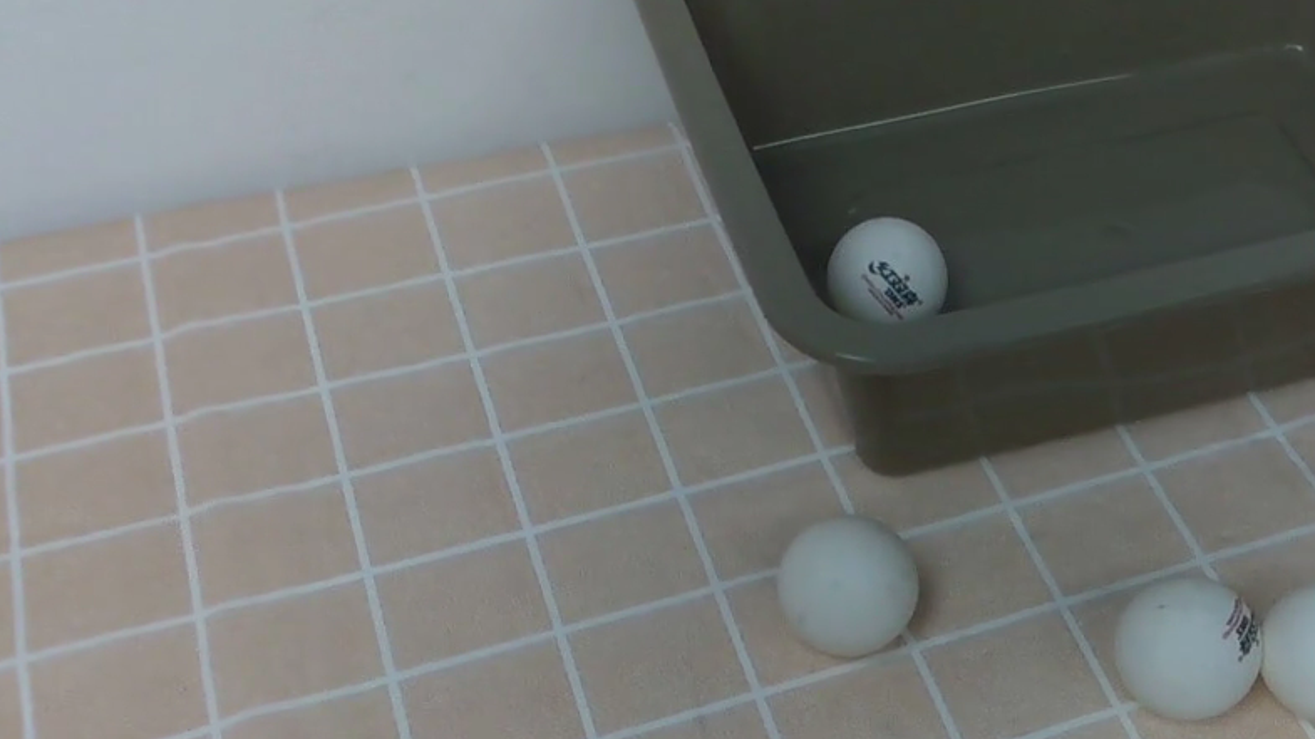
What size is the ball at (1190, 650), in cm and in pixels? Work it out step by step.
Real span ~ 3.9 cm
Endpoints: (1114, 650), (1260, 650)
Apparent span = 1260 - 1114 = 146 px
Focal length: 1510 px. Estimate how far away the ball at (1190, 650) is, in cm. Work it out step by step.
Distance from the camera = focal length * real span / apparent span = 1510 * 3.9 / 146 = 40.3 cm
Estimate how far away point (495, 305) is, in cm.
51.6
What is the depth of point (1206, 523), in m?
0.473
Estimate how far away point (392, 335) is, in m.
0.506
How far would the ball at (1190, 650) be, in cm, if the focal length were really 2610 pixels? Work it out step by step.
Distance from the camera = focal length * real span / apparent span = 2610 * 3.9 / 146 = 69.7 cm
